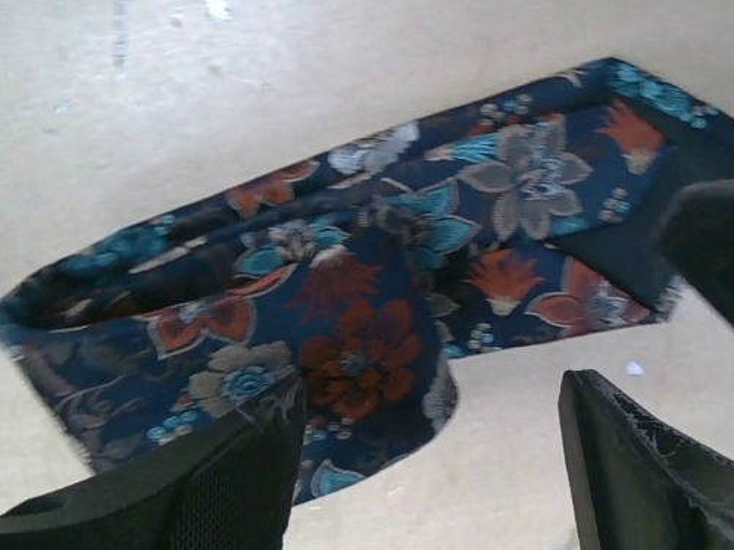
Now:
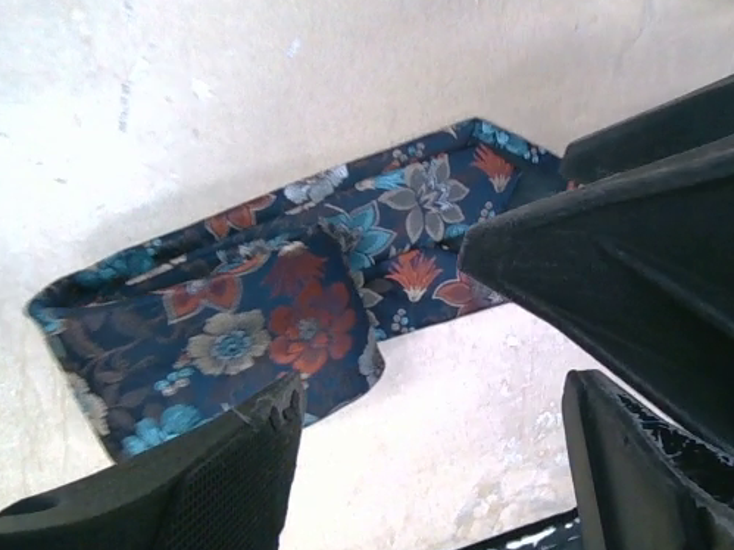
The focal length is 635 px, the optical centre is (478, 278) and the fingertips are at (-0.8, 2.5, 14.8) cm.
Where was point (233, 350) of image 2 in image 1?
[250, 388]
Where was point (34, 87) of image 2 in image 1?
[5, 5]
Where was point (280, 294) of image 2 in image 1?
[312, 320]
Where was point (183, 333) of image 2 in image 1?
[179, 370]
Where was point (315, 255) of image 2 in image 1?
[363, 263]
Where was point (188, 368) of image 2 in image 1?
[190, 411]
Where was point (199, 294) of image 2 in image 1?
[197, 323]
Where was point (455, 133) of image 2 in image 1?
[578, 79]
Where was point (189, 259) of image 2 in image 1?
[208, 242]
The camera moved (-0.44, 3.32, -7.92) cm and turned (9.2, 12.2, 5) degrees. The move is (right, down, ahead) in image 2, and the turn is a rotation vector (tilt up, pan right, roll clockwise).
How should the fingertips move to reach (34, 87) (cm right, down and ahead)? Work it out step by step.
Same point in image 1: (5, 5)
Lens distortion: small
Without the rotation = (5, 5) rotated by (-9.2, -12.2, -5) degrees = (-234, 129)
Parallax in x = -234 - 34 = -268 px
Pixels from centre = -234 - 478 = -712 px
Depth = (focal length × move right - pixels from centre × move ahead) / parallax = (635 × (-0.44) - (-712) × (-7.92)) / (-268) = (-279.4 - 5639.04) / (-268) = -5918.44 / (-268) = 22.1 cm
Right of the camera ≈ -15.7 cm
Down from the camera ≈ -6.7 cm
From the fingertips = (right, down, depth) - fingertips = (-15.7, -6.7, 22.1) - (-0.8, 2.5, 14.8) = (-14.9, -9.2, 7.3) cm
Between the fingers? no
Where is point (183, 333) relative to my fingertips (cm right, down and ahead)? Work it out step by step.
Same point in image 1: (179, 370)
Lens distortion: small
Without the rotation = (179, 370) rotated by (-9.2, -12.2, -5) degrees = (-10, 537)
Parallax in y = 537 - 333 = 204 px
Pixels from centre = 537 - 278 = 259 px
Depth = (focal length × move down - pixels from centre × move ahead) / parallax = (635 × 3.32 - 259 × (-7.92)) / 204 = (2108.2 - (-2051.28)) / 204 = 4159.48 / 204 = 20.4 cm
Right of the camera = (x - centre x) × depth / focal length = (183 - 478) × 20.4 / 635 = -9.5 cm
Down from the camera = (y - centre y) × depth / focal length = (333 - 278) × 20.4 / 635 = 1.8 cm
From the fingertips = (right, down, depth) - fingertips = (-9.5, 1.8, 20.4) - (-0.8, 2.5, 14.8) = (-8.7, -0.7, 5.6) cm
Between the fingers? no
